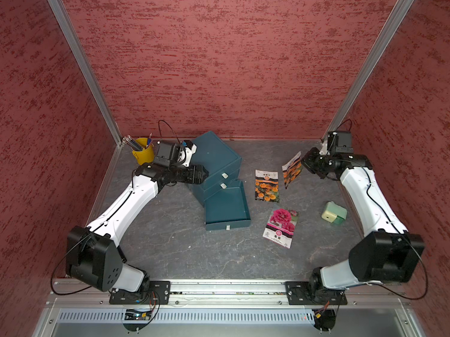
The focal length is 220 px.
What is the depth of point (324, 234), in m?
0.900
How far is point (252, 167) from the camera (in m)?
1.113
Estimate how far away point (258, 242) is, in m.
0.874
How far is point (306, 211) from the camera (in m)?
0.960
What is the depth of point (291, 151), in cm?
119.1
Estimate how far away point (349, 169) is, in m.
0.554
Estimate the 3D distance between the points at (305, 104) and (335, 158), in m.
0.584
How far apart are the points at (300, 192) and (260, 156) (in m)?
0.276
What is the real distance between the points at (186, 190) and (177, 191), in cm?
4.4
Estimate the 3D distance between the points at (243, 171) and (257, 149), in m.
0.175
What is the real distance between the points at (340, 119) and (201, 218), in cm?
87.7
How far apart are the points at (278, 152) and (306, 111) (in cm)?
25.6
